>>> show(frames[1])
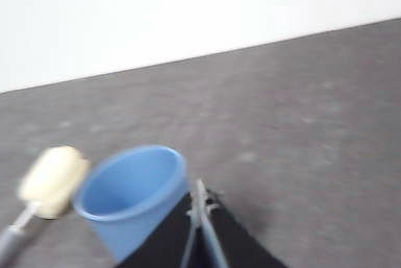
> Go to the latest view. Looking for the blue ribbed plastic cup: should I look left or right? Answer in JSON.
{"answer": "left"}
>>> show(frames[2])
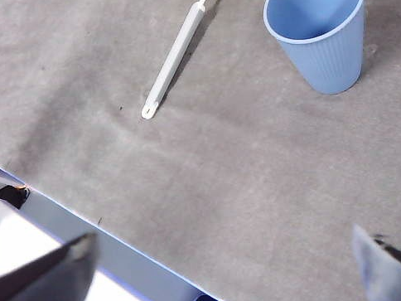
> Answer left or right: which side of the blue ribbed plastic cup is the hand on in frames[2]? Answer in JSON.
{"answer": "left"}
